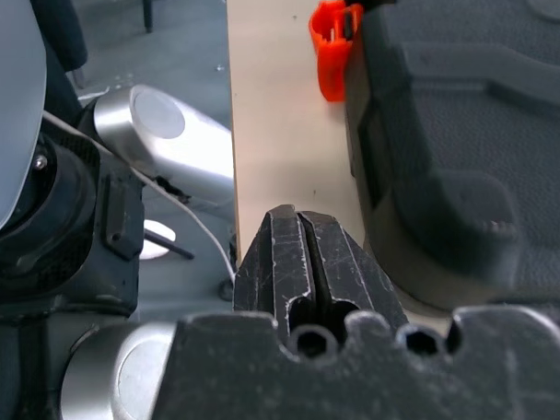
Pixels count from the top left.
Prompt: What's the range from the camera to the latch seen at (334, 45)?
A) 118.6 cm B) 61.6 cm C) 32.0 cm D) 16.7 cm
Response: D

Prompt: What's the range from the camera to pixel (455, 69)?
A) 7.6 cm B) 12.7 cm
Response: B

Prompt: What's the range from the camera to pixel (411, 146)?
A) 21.3 cm B) 11.0 cm C) 2.9 cm D) 5.7 cm
Response: B

